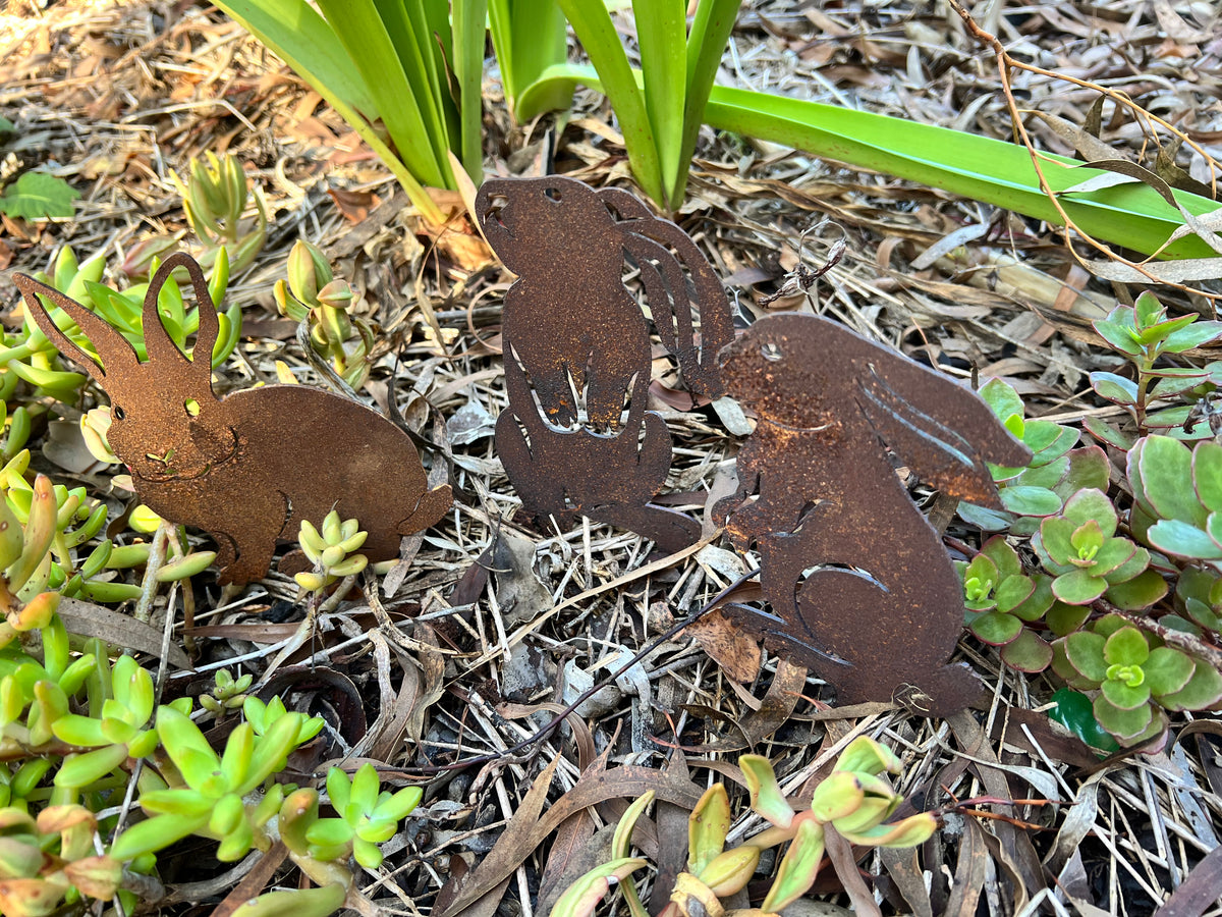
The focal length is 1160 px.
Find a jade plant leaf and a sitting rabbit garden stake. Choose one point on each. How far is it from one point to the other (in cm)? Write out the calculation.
Jade plant leaf: pixel (1166, 478), depth: about 39.3 cm
Sitting rabbit garden stake: pixel (240, 441), depth: about 45.3 cm
Gap in the image plane: about 33.3 cm
Depth gap = 45.3 - 39.3 = 6.0 cm
Total distance = sqrt(gap in the image plane^2 + depth gap^2) = sqrt(33.3^2 + 6.0^2) = 33.8 cm
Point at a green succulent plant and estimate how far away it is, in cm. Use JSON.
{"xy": [214, 785], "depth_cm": 34.9}
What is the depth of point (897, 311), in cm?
56.9
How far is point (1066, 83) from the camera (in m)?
0.669
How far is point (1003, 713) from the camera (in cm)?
42.9
